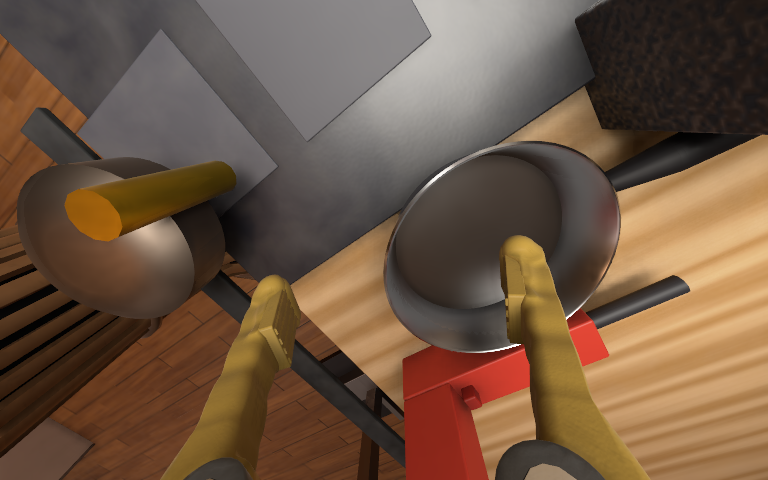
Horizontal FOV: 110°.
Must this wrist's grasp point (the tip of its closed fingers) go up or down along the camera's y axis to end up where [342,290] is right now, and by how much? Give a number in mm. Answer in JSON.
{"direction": "down", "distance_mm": 31}

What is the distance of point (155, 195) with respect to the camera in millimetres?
124

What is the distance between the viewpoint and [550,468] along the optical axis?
0.148 feet

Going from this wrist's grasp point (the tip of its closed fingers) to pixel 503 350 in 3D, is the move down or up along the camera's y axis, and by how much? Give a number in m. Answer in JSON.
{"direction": "down", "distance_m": 0.078}

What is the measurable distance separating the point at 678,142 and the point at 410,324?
204 mm

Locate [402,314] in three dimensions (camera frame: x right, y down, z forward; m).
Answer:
(0.014, 0.058, 0.210)

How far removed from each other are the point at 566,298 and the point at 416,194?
0.545 ft

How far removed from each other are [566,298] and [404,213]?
0.166 m

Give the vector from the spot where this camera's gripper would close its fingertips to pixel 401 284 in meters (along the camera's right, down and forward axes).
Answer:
(0.011, 0.018, 0.095)

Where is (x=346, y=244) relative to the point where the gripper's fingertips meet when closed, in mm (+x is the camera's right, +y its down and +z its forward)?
(-37, -16, 102)

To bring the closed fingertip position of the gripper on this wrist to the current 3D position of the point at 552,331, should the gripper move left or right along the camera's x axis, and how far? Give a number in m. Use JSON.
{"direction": "right", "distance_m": 0.043}

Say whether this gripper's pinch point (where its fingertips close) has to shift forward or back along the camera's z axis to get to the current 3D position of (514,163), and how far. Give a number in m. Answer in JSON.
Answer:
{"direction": "forward", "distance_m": 0.069}

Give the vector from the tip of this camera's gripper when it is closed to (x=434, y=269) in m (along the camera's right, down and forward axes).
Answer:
(0.040, 0.006, 0.104)

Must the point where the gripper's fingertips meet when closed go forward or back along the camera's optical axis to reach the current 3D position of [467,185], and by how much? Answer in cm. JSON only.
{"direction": "forward", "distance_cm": 7.3}

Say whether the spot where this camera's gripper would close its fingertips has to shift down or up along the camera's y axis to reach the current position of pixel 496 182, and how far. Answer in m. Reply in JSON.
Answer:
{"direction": "up", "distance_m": 0.065}

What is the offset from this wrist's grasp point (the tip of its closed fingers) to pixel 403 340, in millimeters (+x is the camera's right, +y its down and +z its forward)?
(17, 90, 161)

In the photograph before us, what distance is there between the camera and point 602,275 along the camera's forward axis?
0.677 ft

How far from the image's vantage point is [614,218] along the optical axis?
187mm

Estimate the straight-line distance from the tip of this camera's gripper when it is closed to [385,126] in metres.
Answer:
0.121

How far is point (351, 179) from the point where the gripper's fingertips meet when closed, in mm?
109
